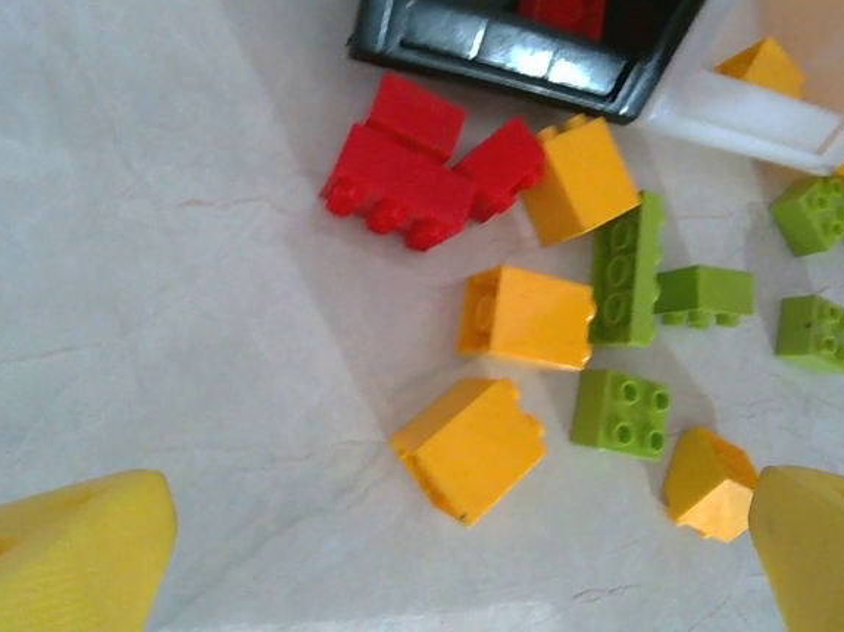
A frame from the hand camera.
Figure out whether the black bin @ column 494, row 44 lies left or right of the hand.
Right
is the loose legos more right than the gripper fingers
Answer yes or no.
Yes
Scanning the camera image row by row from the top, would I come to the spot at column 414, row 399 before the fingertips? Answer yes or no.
Yes
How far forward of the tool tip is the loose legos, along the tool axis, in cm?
10.9 cm
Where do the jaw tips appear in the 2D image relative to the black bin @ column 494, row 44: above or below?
Below
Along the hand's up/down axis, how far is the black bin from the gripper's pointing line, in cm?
Up: 5.8 cm
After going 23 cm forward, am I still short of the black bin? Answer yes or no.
No
